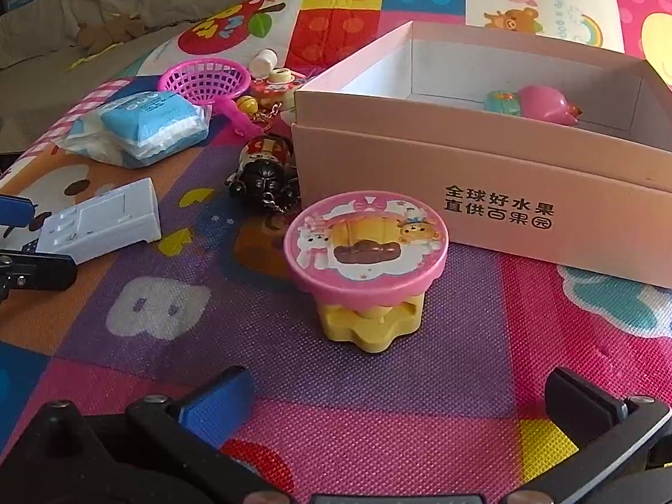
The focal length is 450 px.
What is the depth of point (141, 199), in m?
0.219
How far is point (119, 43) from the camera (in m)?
1.131
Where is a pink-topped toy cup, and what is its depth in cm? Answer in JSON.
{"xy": [366, 262], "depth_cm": 14.3}
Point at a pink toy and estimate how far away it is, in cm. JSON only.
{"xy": [543, 103], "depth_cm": 29.0}
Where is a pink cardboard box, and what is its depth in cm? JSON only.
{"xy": [501, 214], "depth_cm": 19.7}
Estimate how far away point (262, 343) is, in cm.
17.1
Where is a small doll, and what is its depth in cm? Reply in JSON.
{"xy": [268, 166], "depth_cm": 22.2}
